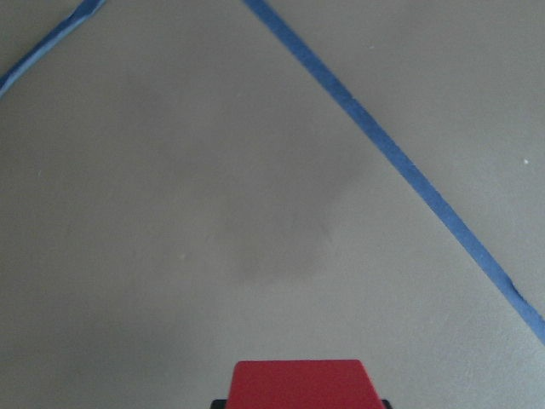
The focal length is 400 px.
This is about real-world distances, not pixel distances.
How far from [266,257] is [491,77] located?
0.17 meters

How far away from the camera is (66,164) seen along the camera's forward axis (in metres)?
0.22

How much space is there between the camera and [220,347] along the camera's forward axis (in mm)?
235

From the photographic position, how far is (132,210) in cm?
22.5

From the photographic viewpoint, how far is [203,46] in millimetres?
220

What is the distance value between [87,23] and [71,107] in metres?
0.05

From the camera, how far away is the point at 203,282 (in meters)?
0.23

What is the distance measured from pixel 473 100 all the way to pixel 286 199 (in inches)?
4.90

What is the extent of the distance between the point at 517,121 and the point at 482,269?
91 mm

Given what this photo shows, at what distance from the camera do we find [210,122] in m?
0.22

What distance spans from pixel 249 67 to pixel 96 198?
11.3 centimetres

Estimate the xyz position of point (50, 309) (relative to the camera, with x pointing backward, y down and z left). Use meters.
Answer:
(-0.227, 0.059, 0.127)

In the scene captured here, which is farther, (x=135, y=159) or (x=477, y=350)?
(x=477, y=350)

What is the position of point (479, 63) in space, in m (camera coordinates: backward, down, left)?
(-0.231, -0.084, -0.120)

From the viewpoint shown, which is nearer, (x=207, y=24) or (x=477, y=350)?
(x=207, y=24)

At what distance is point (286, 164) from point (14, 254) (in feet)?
0.53

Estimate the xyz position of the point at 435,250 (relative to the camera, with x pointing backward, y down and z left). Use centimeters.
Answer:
(-23.8, 2.6, -9.8)

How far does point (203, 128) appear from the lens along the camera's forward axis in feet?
0.73

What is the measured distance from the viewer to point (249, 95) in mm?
224

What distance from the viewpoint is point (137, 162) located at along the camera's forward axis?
22.3cm
